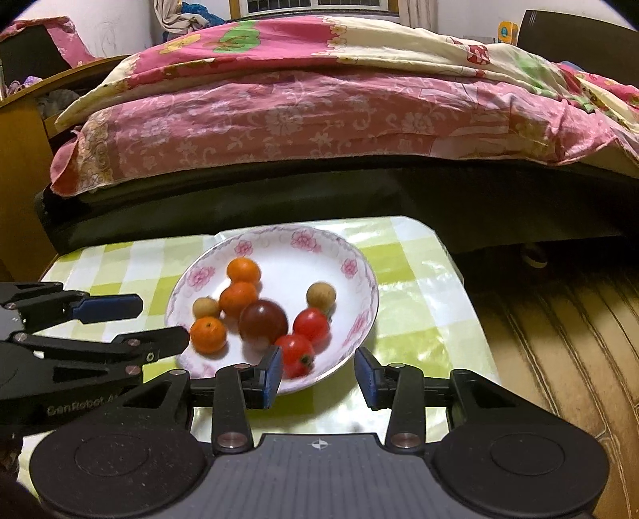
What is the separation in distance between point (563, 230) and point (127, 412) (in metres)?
0.657

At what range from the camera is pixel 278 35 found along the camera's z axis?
0.308 m

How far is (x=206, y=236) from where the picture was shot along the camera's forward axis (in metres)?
0.330

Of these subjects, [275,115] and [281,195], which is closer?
[275,115]

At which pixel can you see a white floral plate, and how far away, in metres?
[360, 280], 0.248 metres

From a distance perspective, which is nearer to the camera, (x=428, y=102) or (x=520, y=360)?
(x=428, y=102)

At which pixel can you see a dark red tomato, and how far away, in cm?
(263, 320), 20.9 cm

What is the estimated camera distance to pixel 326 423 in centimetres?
19.1

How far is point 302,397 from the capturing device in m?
0.206

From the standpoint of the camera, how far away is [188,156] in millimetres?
304

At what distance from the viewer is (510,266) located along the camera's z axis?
0.643 meters

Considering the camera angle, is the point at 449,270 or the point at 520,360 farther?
the point at 520,360

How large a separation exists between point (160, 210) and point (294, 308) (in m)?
0.236

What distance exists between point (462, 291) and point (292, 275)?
6.43 inches

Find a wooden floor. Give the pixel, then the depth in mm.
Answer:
(559, 339), 480 mm

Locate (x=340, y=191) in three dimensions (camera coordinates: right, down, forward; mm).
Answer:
(25, -111, 352)

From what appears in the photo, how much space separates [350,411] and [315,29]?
0.454 meters

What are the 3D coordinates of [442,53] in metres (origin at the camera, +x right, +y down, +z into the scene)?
(0.171, -0.321, 0.296)

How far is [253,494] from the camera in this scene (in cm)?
4.1

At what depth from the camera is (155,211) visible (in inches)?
13.33
